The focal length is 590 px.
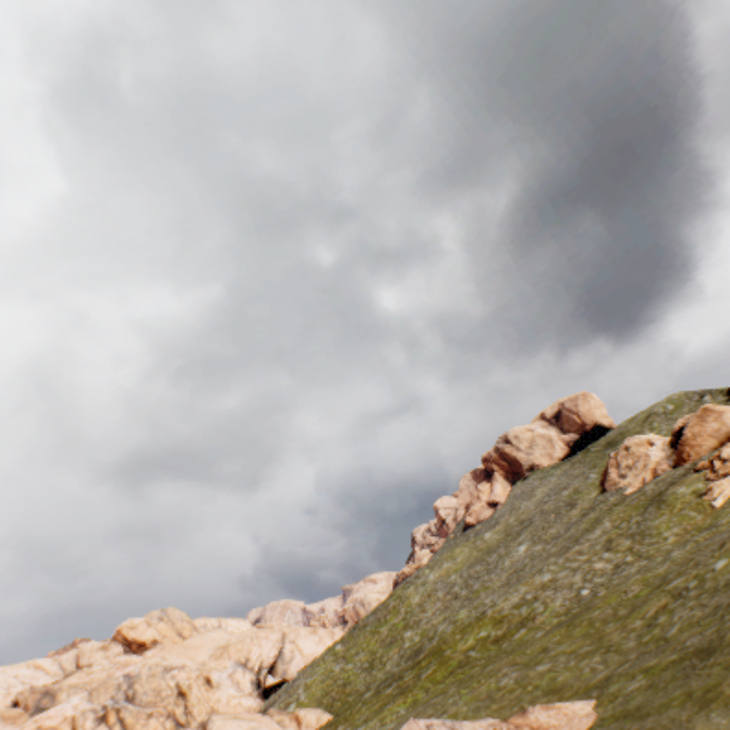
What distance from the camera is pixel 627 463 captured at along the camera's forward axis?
3096 inches

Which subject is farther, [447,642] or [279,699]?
[279,699]

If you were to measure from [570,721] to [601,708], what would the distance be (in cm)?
121

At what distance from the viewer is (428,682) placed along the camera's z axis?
4435 cm

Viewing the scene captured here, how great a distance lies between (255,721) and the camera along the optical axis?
3484cm

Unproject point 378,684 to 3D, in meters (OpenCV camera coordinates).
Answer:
(1.32, 32.73, 58.41)

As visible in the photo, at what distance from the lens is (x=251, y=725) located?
34.4m

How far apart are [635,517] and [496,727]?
44578 millimetres

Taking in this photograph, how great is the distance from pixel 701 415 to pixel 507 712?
52537 mm

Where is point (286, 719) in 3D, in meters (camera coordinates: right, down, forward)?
(-8.13, 36.89, 59.02)

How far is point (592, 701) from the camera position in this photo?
19907 mm

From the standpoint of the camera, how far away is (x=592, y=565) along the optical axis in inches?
2023

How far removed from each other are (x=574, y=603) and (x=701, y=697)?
33.6m

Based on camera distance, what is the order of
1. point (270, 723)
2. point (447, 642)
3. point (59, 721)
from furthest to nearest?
point (59, 721), point (447, 642), point (270, 723)

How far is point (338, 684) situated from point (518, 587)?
88.1 feet

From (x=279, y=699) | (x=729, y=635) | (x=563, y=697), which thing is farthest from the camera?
(x=279, y=699)

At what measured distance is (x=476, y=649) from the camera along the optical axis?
152ft

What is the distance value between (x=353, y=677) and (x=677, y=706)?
207 ft

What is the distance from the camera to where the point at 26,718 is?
7268cm

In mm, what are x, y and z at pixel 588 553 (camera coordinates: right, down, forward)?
(20919, 18093, 55188)

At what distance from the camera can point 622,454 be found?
80.4 m

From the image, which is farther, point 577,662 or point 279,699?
point 279,699

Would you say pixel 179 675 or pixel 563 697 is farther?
pixel 179 675
